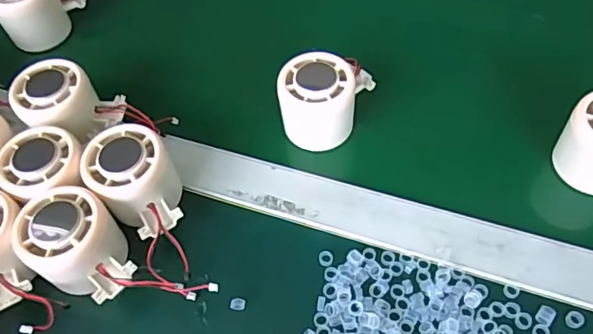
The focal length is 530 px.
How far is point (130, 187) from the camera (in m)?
0.34
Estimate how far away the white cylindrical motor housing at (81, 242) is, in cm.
34.3
